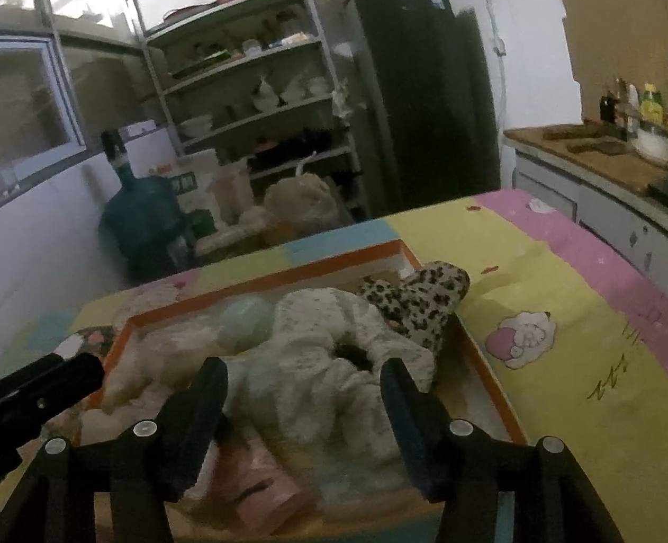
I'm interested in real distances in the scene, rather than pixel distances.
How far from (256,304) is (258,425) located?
9.3 cm

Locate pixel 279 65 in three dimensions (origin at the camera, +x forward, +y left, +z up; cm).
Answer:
(172.8, 31.5, 129.0)

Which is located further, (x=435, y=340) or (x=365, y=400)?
(x=435, y=340)

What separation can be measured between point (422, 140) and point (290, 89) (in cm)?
80.0

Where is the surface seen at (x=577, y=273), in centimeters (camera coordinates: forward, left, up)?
(24.0, -22.6, 0.0)

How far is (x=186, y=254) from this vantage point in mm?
982

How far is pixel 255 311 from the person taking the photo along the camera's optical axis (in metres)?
0.236

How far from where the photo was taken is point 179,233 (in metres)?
0.975

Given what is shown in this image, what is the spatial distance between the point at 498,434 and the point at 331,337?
107 mm

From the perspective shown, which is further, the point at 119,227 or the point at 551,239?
the point at 119,227

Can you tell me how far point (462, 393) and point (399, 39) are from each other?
69.49 inches

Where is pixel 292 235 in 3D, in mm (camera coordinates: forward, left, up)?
(1006, 127, 112)

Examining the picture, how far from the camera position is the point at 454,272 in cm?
19.6

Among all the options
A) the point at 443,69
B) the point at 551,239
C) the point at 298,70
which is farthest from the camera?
the point at 298,70

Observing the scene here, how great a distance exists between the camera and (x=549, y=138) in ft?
2.561

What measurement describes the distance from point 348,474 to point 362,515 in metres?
0.023

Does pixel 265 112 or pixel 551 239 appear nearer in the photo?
pixel 551 239

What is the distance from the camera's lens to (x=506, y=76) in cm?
140.1

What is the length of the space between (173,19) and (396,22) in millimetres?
1245

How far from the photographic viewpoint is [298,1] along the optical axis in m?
1.543

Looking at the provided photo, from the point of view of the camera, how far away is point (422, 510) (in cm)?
10.8

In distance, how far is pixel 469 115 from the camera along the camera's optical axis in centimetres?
164.1

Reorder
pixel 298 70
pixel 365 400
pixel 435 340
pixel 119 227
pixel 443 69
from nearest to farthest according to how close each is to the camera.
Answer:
pixel 365 400, pixel 435 340, pixel 119 227, pixel 443 69, pixel 298 70
